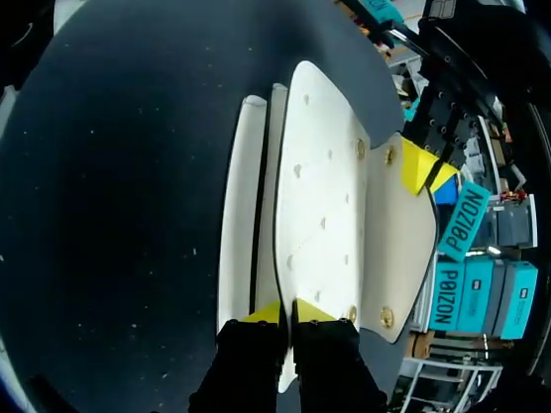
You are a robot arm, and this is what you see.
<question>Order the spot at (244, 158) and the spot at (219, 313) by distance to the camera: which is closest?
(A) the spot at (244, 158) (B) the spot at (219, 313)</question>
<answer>B</answer>
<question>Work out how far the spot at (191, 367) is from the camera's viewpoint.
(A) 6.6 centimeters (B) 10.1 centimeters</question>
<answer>B</answer>
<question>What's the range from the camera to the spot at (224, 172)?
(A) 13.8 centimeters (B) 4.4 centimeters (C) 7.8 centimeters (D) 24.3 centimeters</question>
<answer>A</answer>
